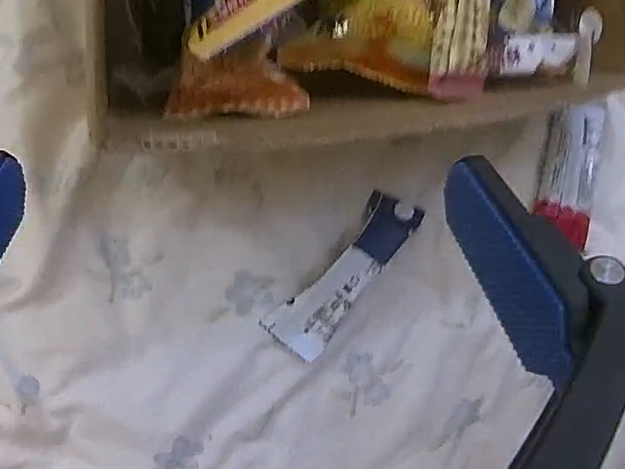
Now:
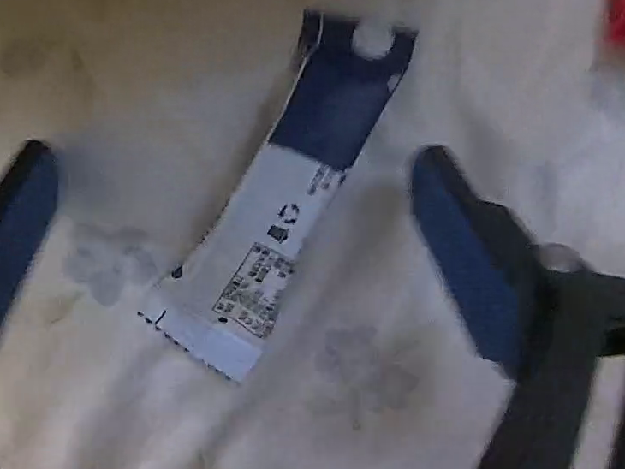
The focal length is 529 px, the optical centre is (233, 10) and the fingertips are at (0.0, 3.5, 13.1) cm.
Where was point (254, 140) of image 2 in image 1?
[339, 247]
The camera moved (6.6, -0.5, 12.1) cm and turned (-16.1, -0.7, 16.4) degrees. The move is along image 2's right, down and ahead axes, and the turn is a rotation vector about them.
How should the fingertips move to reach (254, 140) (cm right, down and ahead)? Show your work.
Match in image 1: (339, 247)
Lens distortion: too large to triangulate
Depth: about 12.3 cm
Right of the camera = (x - centre x) * depth / focal length = (254 - 233) * 12.3 / 529 = 0.5 cm
Down from the camera = (y - centre y) * depth / focal length = (140 - 10) * 12.3 / 529 = 3.0 cm
Offset = (right, down, depth) - fingertips = (0.5, 3.0, 12.3) - (0.0, 3.5, 13.1) = (0.5, -0.5, -0.8) cm
Between the fingers? yes
